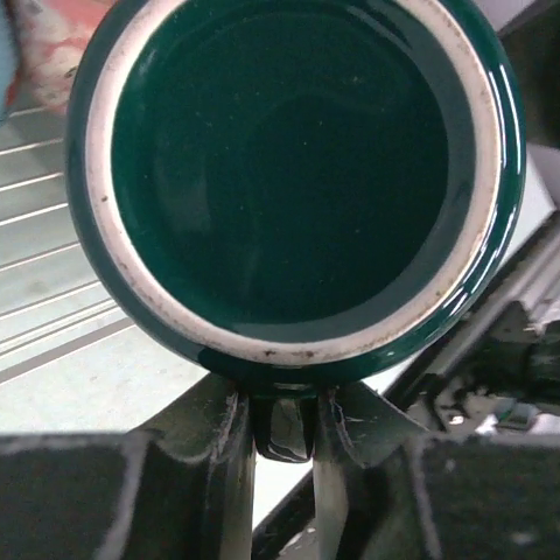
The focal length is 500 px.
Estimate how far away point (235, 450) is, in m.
0.07
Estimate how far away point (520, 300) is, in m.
0.64
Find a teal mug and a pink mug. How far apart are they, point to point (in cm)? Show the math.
Teal mug: at (294, 137), depth ~ 8.2 cm
Pink mug: at (57, 22), depth ~ 26.2 cm
Gap across the image ~ 16.8 cm
Depth gap = 26.2 - 8.2 = 18.0 cm
Distance = sqrt(gap across the image**2 + depth gap**2) = sqrt(16.8**2 + 18.0**2) = 24.6 cm
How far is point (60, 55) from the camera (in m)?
0.28
